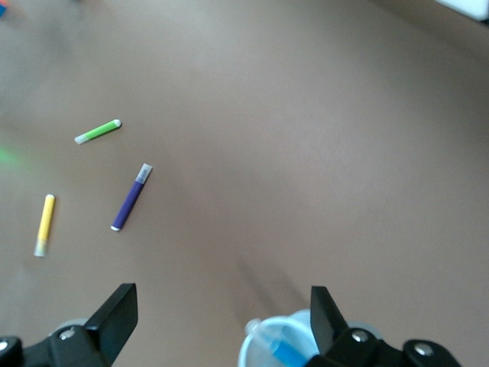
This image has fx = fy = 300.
Q: What depth does the camera see the bright blue felt marker at pixel [138, 185] at?
A. 52.8 cm B. 88.6 cm
A: A
Q: What left-right shift would put the TCP in line with the bright blue felt marker at pixel [138, 185]?
A. right by 17.8 cm B. left by 17.8 cm
A: B
Q: For the gripper to line up with the bright blue felt marker at pixel [138, 185], what vertical move in the gripper frame is needed? I need it in cm.
A: up by 1.6 cm
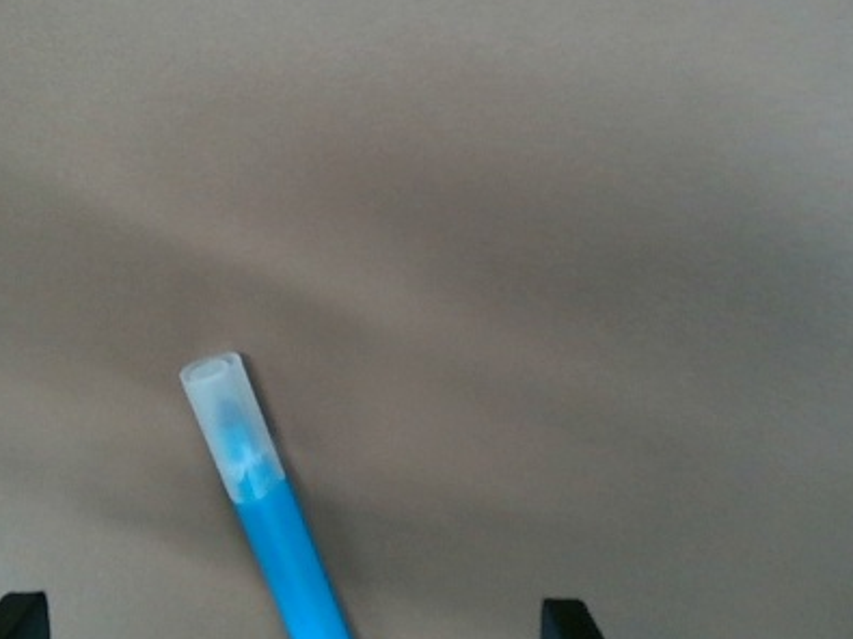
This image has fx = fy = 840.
Q: What depth does the camera see the blue marker at pixel [217, 381] at?
A. 43.5 cm B. 20.1 cm C. 9.3 cm D. 4.3 cm
A: B
Q: What left-right shift would put the TCP in line with the blue marker at pixel [217, 381]?
A. right by 2.3 cm B. left by 2.3 cm
A: B
Q: For the gripper to line up with the blue marker at pixel [217, 381], what vertical move in the gripper frame is needed?
A. down by 3.9 cm B. up by 3.9 cm
A: B
